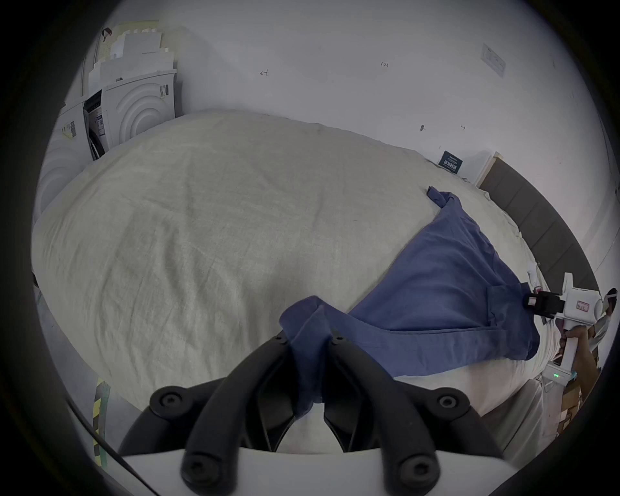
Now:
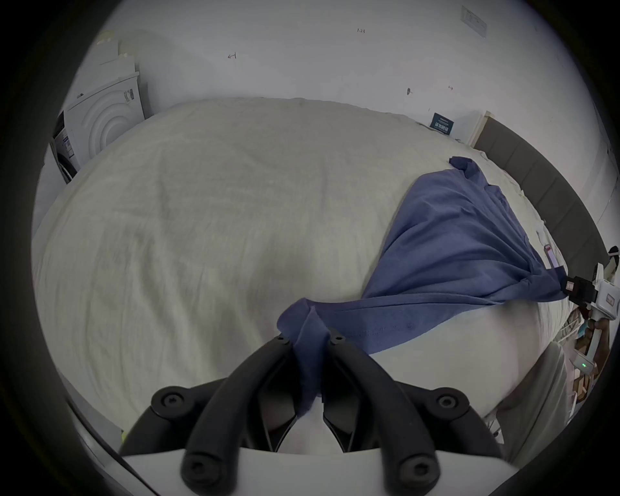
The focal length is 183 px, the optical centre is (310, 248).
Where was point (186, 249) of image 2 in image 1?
[204, 242]
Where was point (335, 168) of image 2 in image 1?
[331, 197]
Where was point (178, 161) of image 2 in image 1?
[203, 169]
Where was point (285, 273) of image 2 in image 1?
[274, 272]
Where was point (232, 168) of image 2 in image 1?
[248, 185]
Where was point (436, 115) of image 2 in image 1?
[446, 153]
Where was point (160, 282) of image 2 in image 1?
[179, 262]
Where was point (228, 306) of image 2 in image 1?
[228, 287]
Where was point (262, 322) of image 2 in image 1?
[250, 302]
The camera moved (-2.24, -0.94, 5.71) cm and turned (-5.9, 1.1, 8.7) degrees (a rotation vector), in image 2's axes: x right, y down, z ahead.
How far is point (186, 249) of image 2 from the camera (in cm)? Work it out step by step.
Match in image 1: (204, 242)
Lens distortion: too large to triangulate
Estimated depth ≈ 16.0 cm
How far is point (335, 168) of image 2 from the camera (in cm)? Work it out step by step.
Match in image 1: (331, 197)
Lens distortion: small
With the camera's turn undone = (331, 197) rotated by (5.9, -1.1, -8.7) degrees = (318, 174)
Disparity in x = 318 - 335 = -17 px
Pixels from centre = 318 - 310 = 8 px
Depth = (focal length × move right - pixels from centre × move ahead) / disparity = (183 × (-2.24) - 8 × 5.71) / (-17) = (-409.92 - 45.68) / (-17) = -455.6 / (-17) = 26.8 cm
